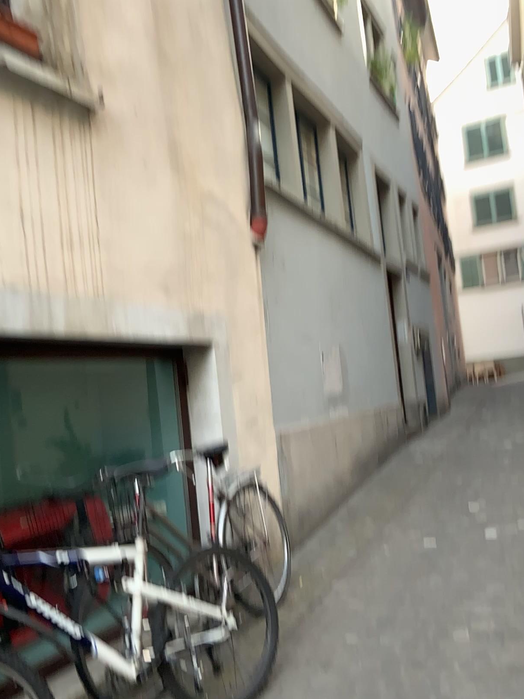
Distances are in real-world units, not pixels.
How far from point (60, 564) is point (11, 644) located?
0.40 meters

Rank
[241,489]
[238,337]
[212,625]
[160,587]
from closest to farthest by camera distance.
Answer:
1. [212,625]
2. [160,587]
3. [241,489]
4. [238,337]

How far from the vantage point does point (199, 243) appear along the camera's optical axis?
3983 mm

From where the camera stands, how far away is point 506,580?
3708 millimetres

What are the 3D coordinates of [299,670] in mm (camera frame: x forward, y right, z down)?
(2998, 161, 1386)

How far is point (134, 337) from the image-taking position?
338 cm

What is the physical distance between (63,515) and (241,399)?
64.0 inches

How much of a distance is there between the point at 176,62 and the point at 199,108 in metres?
0.29

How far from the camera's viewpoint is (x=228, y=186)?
4483 mm

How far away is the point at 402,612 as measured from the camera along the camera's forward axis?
3469 mm

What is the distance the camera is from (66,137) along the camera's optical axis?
310cm

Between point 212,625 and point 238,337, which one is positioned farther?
point 238,337

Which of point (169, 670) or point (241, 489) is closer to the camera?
point (169, 670)

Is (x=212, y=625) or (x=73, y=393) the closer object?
(x=212, y=625)

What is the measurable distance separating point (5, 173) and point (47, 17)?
2.94 ft

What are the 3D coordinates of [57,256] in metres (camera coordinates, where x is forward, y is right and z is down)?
(2.96, -0.87, -0.39)

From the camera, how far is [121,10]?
3568mm

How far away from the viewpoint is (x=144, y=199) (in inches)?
140

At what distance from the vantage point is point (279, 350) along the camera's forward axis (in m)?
4.97

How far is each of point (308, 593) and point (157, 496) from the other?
101cm

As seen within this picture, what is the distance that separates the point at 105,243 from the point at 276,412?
1989 millimetres

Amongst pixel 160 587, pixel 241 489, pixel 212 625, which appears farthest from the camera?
pixel 241 489

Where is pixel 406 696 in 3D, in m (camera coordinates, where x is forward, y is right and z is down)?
(2.67, 0.56, 1.34)
